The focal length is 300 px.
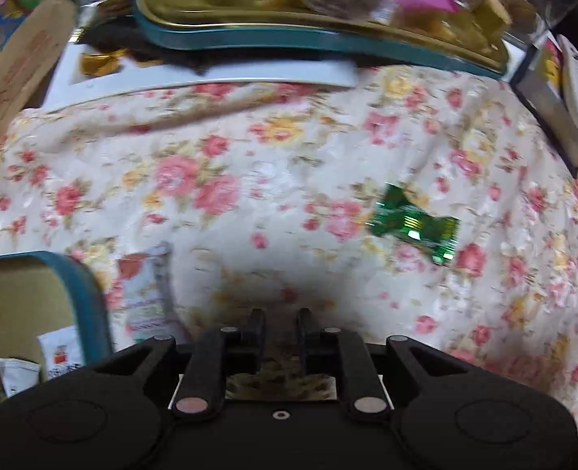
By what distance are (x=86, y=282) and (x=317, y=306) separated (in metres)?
0.133

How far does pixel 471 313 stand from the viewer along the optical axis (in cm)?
17.1

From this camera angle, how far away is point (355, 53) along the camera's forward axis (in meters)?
0.174

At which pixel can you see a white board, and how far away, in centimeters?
(206, 76), 16.1 centimeters

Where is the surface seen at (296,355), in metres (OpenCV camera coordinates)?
(0.004, 0.067, 0.159)

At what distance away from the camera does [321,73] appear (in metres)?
0.170

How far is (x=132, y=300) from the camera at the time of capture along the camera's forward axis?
15.5 cm

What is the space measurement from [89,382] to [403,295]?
0.162 metres

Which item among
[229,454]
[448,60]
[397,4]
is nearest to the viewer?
[229,454]

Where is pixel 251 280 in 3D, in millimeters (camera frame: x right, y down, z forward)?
(-21, 25, 164)

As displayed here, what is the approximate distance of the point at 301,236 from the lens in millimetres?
170

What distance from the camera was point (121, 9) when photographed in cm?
14.8

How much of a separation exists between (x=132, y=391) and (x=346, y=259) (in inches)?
5.24

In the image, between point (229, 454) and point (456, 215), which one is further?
point (456, 215)

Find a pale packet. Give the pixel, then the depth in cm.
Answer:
(147, 301), 15.5 cm

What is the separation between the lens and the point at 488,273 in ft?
0.573

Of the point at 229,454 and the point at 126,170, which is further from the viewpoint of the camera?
the point at 126,170

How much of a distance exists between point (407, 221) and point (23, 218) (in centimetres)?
26.2

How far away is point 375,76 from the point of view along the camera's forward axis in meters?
0.172

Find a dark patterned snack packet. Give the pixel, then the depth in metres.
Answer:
[280,380], 0.156 metres

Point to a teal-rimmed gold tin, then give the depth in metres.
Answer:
[91, 301], 0.139 metres
